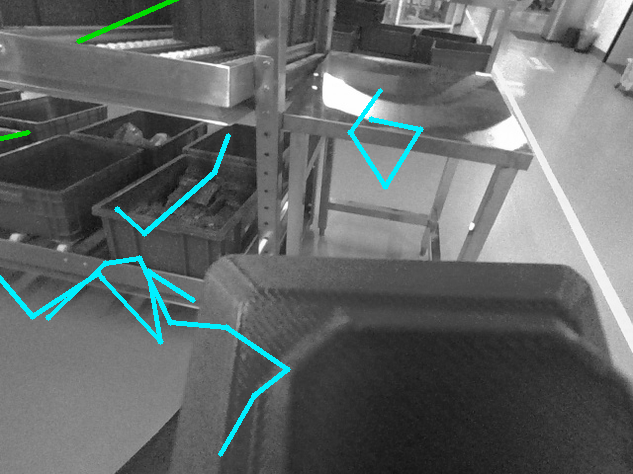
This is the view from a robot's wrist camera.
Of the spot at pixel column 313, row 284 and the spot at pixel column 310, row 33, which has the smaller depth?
the spot at pixel column 313, row 284
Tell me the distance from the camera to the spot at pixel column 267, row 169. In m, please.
0.944 m
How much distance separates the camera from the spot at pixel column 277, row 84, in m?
0.809 m
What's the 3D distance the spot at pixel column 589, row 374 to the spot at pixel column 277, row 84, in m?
0.837 m
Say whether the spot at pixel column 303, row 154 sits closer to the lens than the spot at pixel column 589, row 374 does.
no
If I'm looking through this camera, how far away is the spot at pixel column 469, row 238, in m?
1.011 m
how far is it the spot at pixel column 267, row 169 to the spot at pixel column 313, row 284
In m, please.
0.900 m
